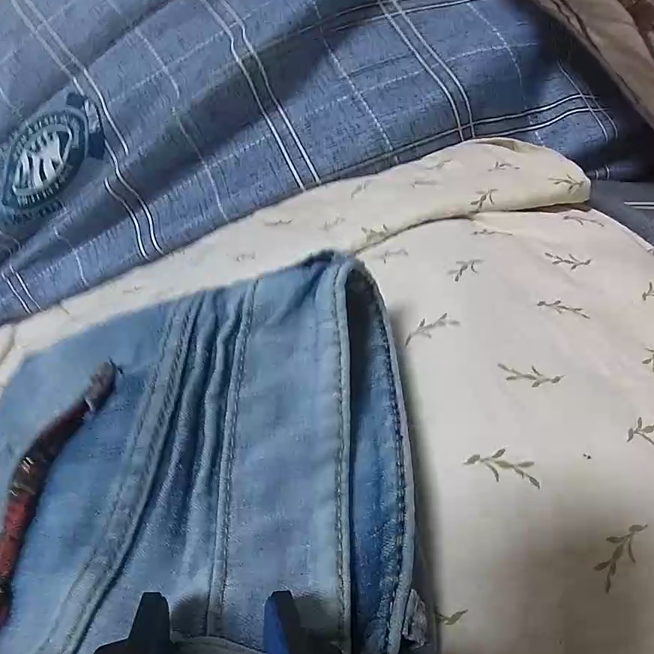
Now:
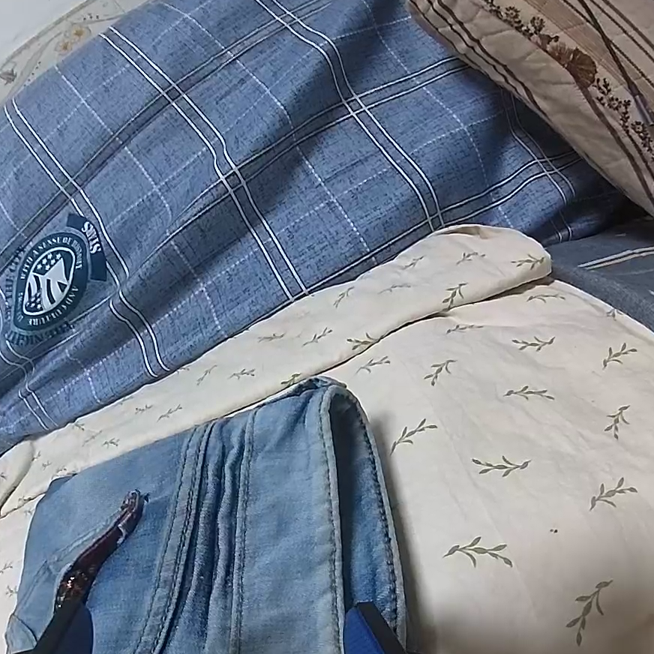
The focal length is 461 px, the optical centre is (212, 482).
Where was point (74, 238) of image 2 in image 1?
[72, 117]
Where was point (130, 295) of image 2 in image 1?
[127, 173]
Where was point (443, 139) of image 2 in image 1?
[484, 52]
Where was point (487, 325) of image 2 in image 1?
[518, 234]
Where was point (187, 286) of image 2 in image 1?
[190, 167]
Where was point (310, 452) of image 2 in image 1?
[319, 331]
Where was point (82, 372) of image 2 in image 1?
[70, 251]
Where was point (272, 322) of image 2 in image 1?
[280, 209]
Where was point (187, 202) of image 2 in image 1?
[198, 83]
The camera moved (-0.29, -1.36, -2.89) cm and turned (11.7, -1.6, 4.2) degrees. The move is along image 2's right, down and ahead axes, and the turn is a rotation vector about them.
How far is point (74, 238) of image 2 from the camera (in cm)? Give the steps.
Same point in image 1: (72, 117)
Lens distortion: too large to triangulate
Estimated depth ≈ 44.4 cm
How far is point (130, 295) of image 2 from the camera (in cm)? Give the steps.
Same point in image 1: (127, 173)
Lens distortion: too large to triangulate
Estimated depth ≈ 41.9 cm
